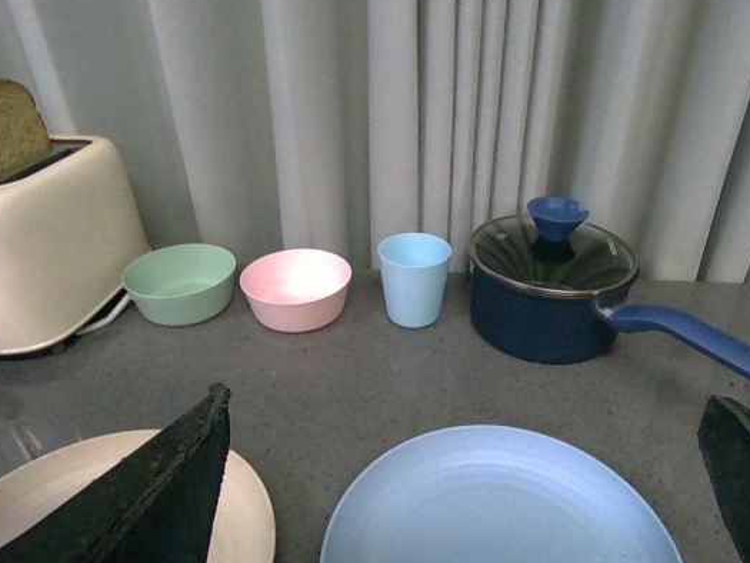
fingertip centering move for the blue plate @ (506,536): Right by 5.4 cm; down by 27.1 cm.
the cream plate @ (243,536) distance from fingertips: 31.5 cm.
forward distance from the fingertips along the gripper's pointing direction to the blue plate @ (506,536): 17.1 cm.
